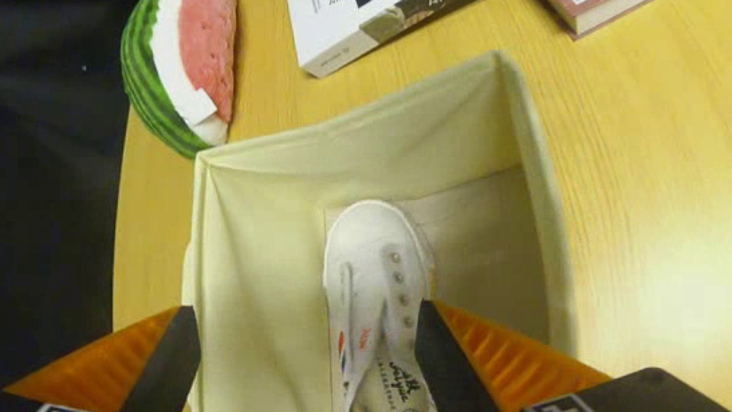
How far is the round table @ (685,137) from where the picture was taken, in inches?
11.2 inches

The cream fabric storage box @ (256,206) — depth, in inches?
12.3 inches

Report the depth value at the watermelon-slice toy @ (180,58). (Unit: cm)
41.8 centimetres

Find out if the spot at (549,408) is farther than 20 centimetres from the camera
no

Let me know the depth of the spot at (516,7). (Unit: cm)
36.8 centimetres

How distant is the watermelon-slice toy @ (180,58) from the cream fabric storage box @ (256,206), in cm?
24.0 centimetres

